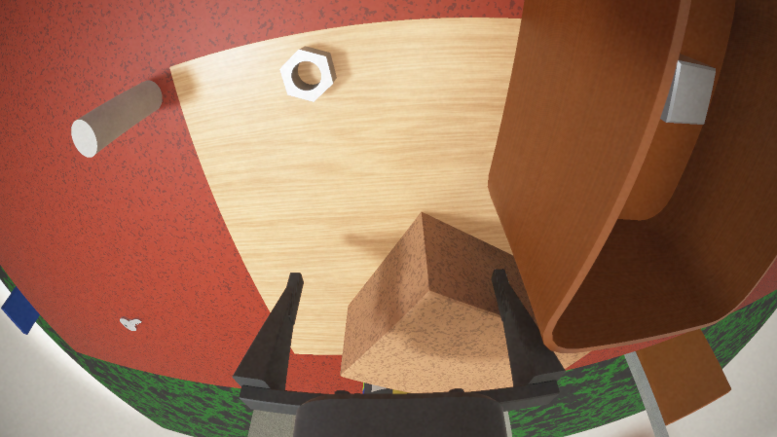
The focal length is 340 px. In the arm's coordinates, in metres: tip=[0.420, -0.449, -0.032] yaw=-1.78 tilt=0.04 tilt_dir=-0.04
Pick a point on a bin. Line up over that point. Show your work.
Bin: at (688, 174)
Spot straight below the gripper: (397, 231)
Error right in the picture ≈ 0.175 m
Error up in the picture ≈ 0.041 m
Picture right, in the arm's axes = (cos(yaw), sin(yaw)) = (cos(-1.78), sin(-1.78)) = (-0.208, -0.978)
Picture up, in the arm's axes = (-sin(yaw), cos(yaw)) = (0.978, -0.208)
Move = error right × picture right + error up × picture up = 0.175 × (-0.208, -0.978) + 0.041 × (0.978, -0.208) = (0.004, -0.180) m
Target = tip + move = (0.420, -0.449) + (0.004, -0.180) = (0.424, -0.629) m
Distance to move = √(0.004² + (-0.180)²) = 0.180 m
Lined up already (within 0.02 m)? 0.180 ≥ 0.02, so no
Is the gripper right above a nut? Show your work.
Nut: at (296, 81)
Spot straight below the gripper: (397, 231)
Error right in the picture ≈ -0.040 m
Error up in the picture ≈ 0.083 m
Picture right, in the arm's axes = (cos(yaw), sin(yaw)) = (cos(-1.78), sin(-1.78)) = (-0.208, -0.978)
Picture up, in the arm's axes = (-sin(yaw), cos(yaw)) = (0.978, -0.208)
Move = error right × picture right + error up × picture up = -0.040 × (-0.208, -0.978) + 0.083 × (0.978, -0.208) = (0.089, 0.022) m
Target = tip + move = (0.420, -0.449) + (0.089, 0.022) = (0.509, -0.427) m
Distance to move = √(0.089² + 0.022²) = 0.092 m
Lined up (within 0.02 m)? 0.092 ≥ 0.02, so no
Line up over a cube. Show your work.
Cube: at (689, 92)
Spot straight below the gripper: (397, 231)
Error right in the picture ≈ 0.125 m
Error up in the picture ≈ 0.095 m
Picture right, in the arm's axes = (cos(yaw), sin(yaw)) = (cos(-1.78), sin(-1.78)) = (-0.208, -0.978)
Picture up, in the arm's axes = (-sin(yaw), cos(yaw)) = (0.978, -0.208)
Move = error right × picture right + error up × picture up = 0.125 × (-0.208, -0.978) + 0.095 × (0.978, -0.208) = (0.067, -0.142) m
Target = tip + move = (0.420, -0.449) + (0.067, -0.142) = (0.487, -0.591) m
Distance to move = √(0.067² + (-0.142)²) = 0.157 m
Lined up already (within 0.02 m)? 0.157 ≥ 0.02, so no
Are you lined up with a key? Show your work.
Key: at (130, 322)
Spot straight below the gripper: (397, 231)
Error right in the picture ≈ -0.269 m
Error up in the picture ≈ -0.120 m
Picture right, in the arm's axes = (cos(yaw), sin(yaw)) = (cos(-1.78), sin(-1.78)) = (-0.208, -0.978)
Picture up, in the arm's axes = (-sin(yaw), cos(yaw)) = (0.978, -0.208)
Move = error right × picture right + error up × picture up = -0.269 × (-0.208, -0.978) + (-0.120) × (0.978, -0.208) = (-0.061, 0.288) m
Target = tip + move = (0.420, -0.449) + (-0.061, 0.288) = (0.359, -0.161) m
Distance to move = √((-0.061)² + 0.288²) = 0.294 m
Lined up (within 0.02 m)? 0.294 ≥ 0.02, so no
